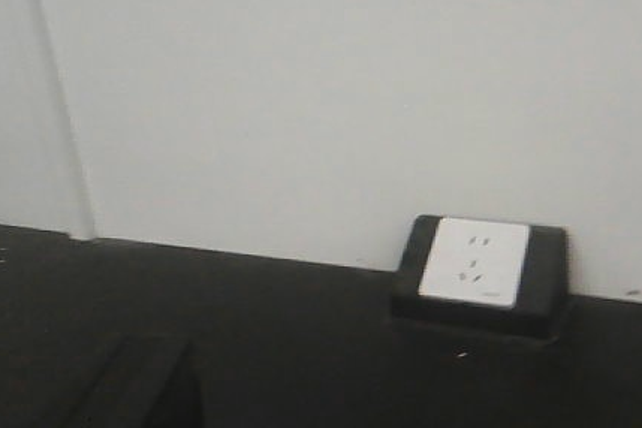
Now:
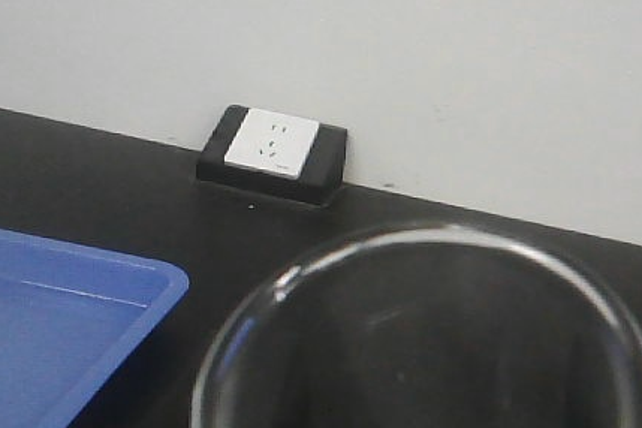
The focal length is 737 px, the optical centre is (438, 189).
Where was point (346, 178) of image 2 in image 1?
[573, 289]
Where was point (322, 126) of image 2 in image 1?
[533, 230]
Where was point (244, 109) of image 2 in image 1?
[435, 220]
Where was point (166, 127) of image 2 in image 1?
[352, 249]
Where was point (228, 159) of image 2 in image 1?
[424, 291]
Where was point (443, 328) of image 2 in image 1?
out of view
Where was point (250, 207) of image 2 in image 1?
[460, 356]
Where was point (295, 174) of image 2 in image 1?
[509, 303]
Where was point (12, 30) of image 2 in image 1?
[182, 164]
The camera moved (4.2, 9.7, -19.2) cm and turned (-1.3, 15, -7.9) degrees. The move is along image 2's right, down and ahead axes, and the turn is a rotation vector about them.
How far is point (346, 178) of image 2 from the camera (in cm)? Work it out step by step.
In image 1: (573, 289)
Lens distortion: small
Without the rotation = (573, 289) rotated by (1.3, -15, 7.9) degrees = (365, 275)
Disparity in y = 275 − 178 = 97 px
Pixels from centre = 275 − 189 = 86 px
Depth = (focal length × move down − pixels from centre × move ahead) / disparity = (737 × 9.7 − 86 × (-19.2)) / 97 = (7148.9 − (-1651.2)) / 97 = 8800.1 / 97 = 90.7 cm
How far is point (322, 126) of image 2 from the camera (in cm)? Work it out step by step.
In image 1: (533, 230)
Lens distortion: small
Without the rotation = (533, 230) rotated by (1.3, -15, 7.9) degrees = (334, 213)
Disparity in y = 213 − 126 = 87 px
Pixels from centre = 213 − 189 = 24 px
Depth = (focal length × move down − pixels from centre × move ahead) / disparity = (737 × 9.7 − 24 × (-19.2)) / 87 = (7148.9 − (-460.8)) / 87 = 7609.7 / 87 = 87.5 cm
